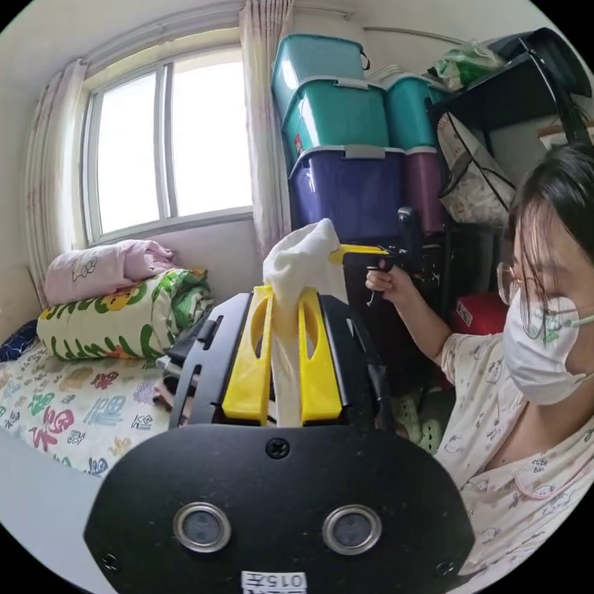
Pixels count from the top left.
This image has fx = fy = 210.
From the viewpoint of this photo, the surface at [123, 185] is 133.4 centimetres away.
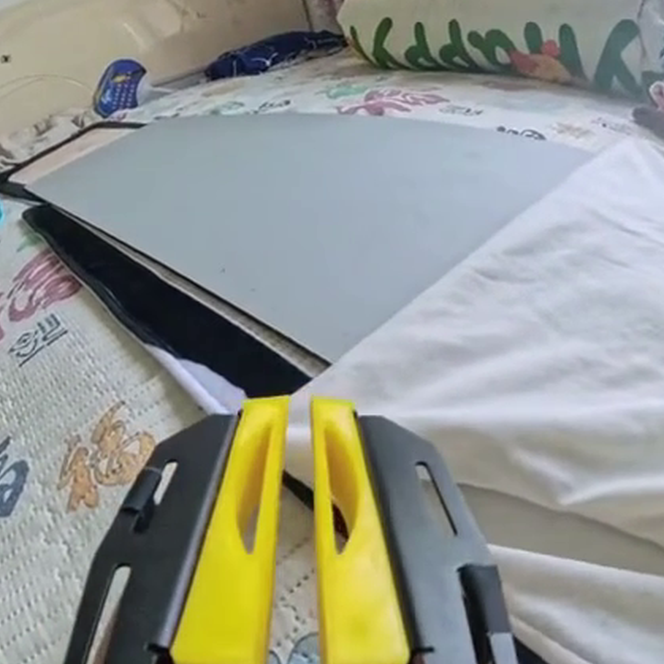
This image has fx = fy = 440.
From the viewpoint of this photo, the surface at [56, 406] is 32.7 centimetres away.
